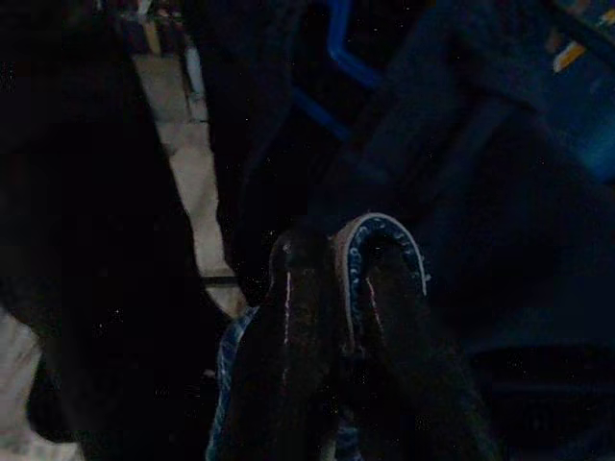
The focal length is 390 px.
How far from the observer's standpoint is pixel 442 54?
0.133m

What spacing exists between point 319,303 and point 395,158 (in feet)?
0.321

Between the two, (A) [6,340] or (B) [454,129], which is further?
(A) [6,340]

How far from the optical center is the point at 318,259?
0.075 meters

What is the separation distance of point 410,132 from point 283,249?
0.286ft

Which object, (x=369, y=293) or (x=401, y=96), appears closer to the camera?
(x=369, y=293)

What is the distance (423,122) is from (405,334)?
0.331ft

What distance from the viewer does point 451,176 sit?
0.471ft

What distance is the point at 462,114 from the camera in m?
0.136

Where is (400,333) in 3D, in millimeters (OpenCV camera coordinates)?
(14, 16, 62)

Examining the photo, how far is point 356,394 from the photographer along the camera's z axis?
0.068m

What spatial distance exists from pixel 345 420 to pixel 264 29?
181 millimetres

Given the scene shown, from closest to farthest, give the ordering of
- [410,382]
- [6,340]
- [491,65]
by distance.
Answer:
[410,382]
[491,65]
[6,340]

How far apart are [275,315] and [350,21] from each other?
0.514 ft

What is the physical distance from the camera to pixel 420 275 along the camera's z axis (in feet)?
0.284

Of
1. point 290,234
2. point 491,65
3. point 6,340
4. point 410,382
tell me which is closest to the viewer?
point 410,382

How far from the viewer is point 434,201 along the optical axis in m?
0.149

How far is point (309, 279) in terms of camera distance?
0.228 ft

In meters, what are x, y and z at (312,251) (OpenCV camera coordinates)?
(0.000, 0.004, 0.077)

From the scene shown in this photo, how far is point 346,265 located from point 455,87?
0.093 metres

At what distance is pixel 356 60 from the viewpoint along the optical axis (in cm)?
18.1

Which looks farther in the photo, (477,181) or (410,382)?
(477,181)

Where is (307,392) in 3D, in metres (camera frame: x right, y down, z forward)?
(-0.001, 0.023, 0.056)
